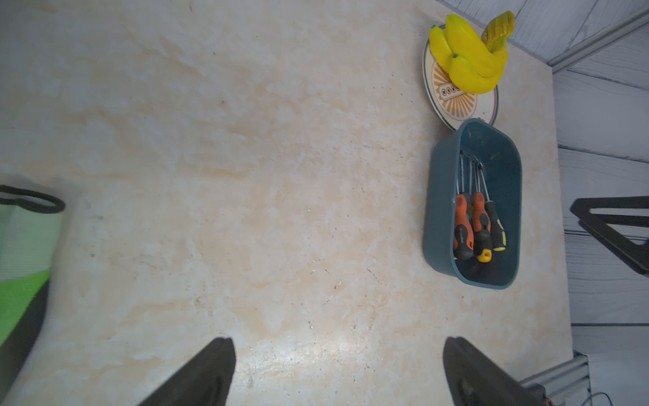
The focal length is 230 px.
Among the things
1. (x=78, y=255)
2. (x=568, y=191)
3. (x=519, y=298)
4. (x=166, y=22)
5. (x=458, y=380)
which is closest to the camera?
(x=458, y=380)

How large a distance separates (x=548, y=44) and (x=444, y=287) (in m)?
0.66

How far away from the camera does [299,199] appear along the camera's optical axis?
11.82 inches

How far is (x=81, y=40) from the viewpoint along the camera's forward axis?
0.22 meters

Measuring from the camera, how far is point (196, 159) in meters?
0.26

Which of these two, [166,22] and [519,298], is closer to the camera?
[166,22]

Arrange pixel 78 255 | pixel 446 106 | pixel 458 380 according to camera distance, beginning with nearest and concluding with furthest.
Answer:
pixel 458 380 → pixel 78 255 → pixel 446 106

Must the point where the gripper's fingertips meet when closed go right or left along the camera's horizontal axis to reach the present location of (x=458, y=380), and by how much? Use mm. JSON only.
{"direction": "right", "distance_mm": 45}

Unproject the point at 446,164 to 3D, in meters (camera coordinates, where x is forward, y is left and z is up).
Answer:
(0.340, -0.173, 0.068)

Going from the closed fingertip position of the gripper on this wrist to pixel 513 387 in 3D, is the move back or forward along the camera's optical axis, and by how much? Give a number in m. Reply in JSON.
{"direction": "back", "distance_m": 0.032}

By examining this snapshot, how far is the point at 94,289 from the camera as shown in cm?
21.3

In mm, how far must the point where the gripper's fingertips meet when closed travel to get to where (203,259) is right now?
210

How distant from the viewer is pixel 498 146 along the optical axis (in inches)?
15.74

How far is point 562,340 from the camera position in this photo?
0.53 meters

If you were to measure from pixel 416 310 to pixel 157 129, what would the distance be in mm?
413

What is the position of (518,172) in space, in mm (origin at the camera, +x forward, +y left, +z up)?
(394, -324, 66)

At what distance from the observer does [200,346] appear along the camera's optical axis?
0.799 feet

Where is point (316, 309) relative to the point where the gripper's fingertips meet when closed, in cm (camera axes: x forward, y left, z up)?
(20.3, 2.0, -6.7)

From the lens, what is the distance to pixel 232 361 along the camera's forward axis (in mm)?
92

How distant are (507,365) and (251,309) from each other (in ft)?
1.65

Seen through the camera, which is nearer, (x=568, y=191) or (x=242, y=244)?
(x=242, y=244)

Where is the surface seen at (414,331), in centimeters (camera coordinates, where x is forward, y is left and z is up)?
(35.9, -13.2, -17.4)

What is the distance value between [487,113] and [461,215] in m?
0.24

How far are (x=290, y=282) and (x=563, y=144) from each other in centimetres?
78.1

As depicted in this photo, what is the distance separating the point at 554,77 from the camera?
618 millimetres

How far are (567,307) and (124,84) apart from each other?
91.4cm
